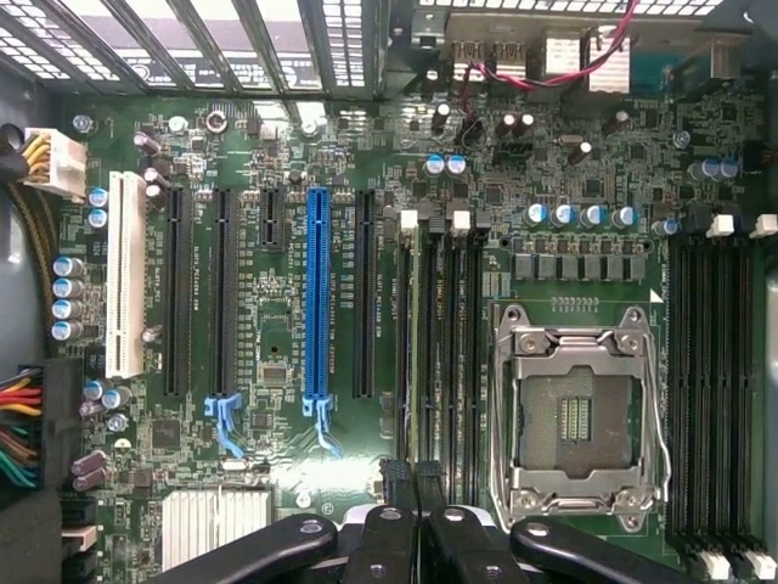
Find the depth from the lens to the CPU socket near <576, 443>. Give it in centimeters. Approx. 21.4 cm
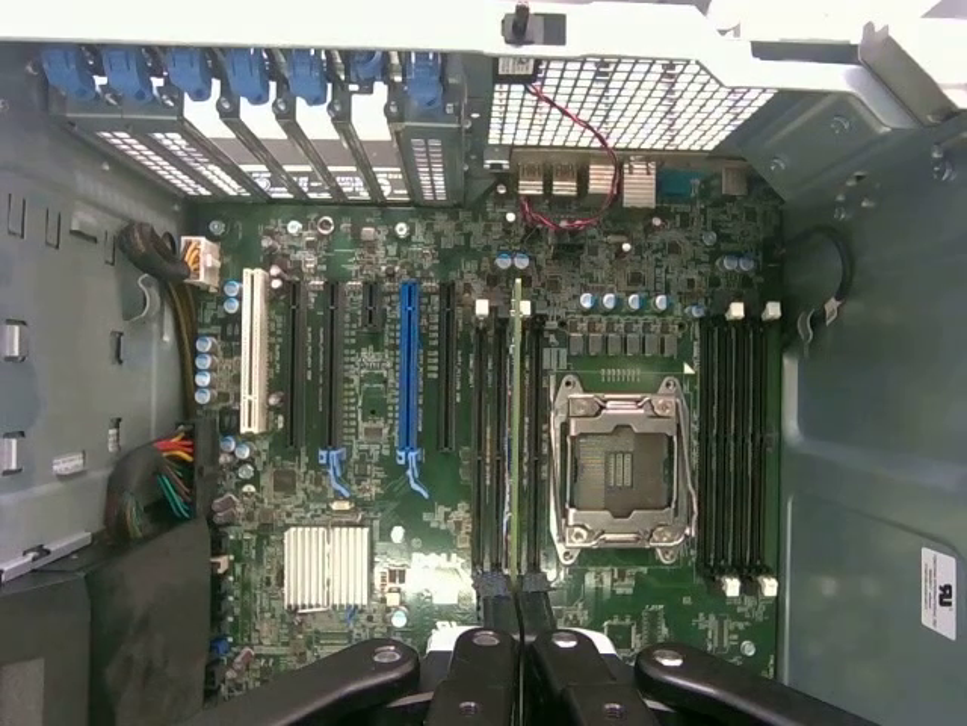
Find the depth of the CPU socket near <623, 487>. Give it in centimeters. Approx. 32.5 cm
